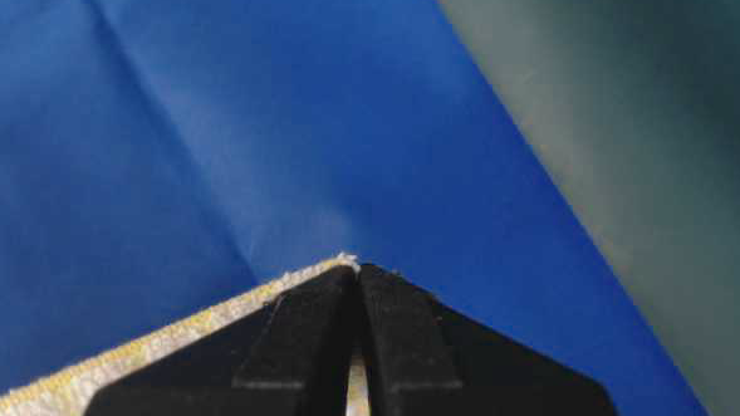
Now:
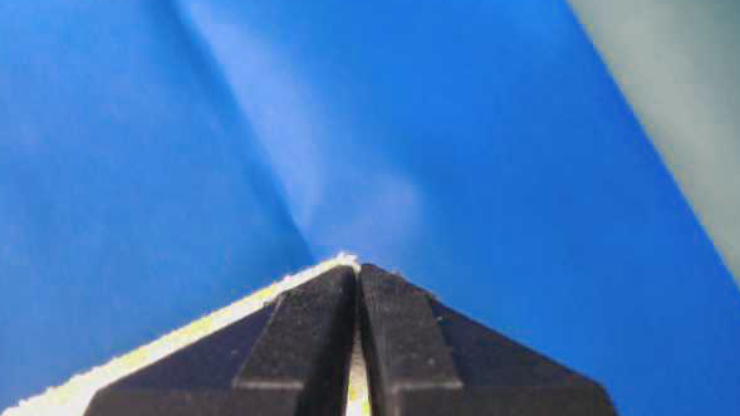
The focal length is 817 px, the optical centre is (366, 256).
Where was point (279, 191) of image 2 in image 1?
[224, 226]
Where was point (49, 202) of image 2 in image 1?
[20, 242]
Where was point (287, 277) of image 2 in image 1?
[231, 299]
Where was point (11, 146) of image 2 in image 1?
out of view
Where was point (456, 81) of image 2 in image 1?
[378, 127]
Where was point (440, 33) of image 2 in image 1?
[363, 87]
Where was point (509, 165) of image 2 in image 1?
[426, 197]
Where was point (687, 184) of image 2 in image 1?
[580, 208]
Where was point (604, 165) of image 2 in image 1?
[509, 195]
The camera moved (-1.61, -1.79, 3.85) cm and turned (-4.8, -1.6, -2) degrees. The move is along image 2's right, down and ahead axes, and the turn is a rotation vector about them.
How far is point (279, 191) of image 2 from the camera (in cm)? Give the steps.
Match in image 1: (224, 226)
Lens distortion: small
With the camera's turn undone = (224, 226) rotated by (4.8, 1.6, 2) degrees = (249, 153)
Parallax in y = 153 - 191 = -38 px
Pixels from centre = 153 - 256 = -103 px
Depth = (focal length · move down - pixels from centre · move ahead) / parallax = (817 · (-1.79) - (-103) · 3.85) / (-38) = (-1462.43 - (-396.55)) / (-38) = -1065.88 / (-38) = 28.0 cm
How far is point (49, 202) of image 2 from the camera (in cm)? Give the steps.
Match in image 1: (20, 242)
Lens distortion: small
With the camera's turn undone = (20, 242) rotated by (4.8, 1.6, 2) degrees = (47, 162)
Parallax in y = 162 - 202 = -40 px
Pixels from centre = 162 - 256 = -94 px
Depth = (focal length · move down - pixels from centre · move ahead) / parallax = (817 · (-1.79) - (-94) · 3.85) / (-40) = (-1462.43 - (-361.9)) / (-40) = -1100.53 / (-40) = 27.5 cm
